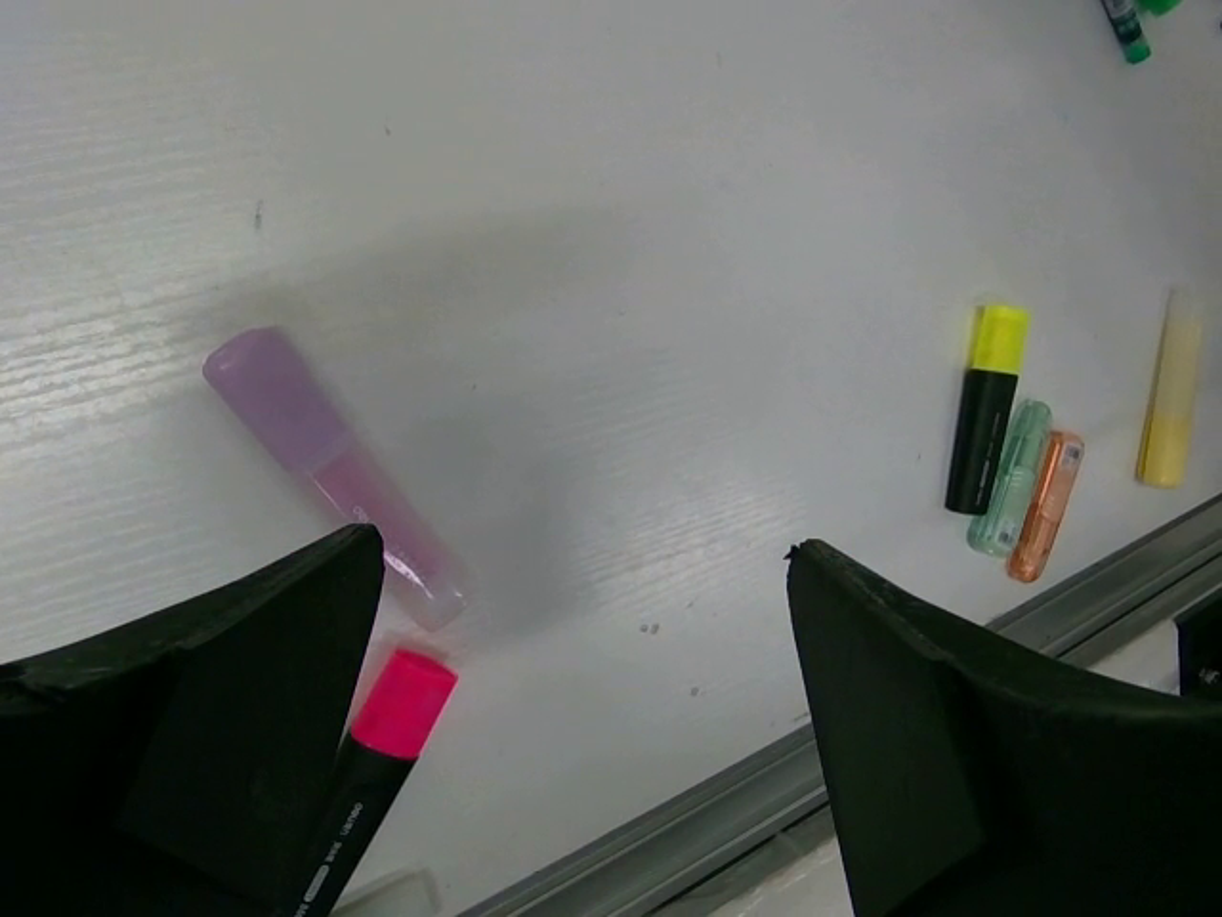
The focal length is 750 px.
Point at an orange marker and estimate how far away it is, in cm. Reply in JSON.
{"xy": [1062, 459], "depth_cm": 40.2}
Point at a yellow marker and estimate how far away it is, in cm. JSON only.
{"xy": [1169, 421], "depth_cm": 44.1}
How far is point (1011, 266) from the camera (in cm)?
38.1
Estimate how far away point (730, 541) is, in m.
0.33
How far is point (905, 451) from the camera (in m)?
0.37
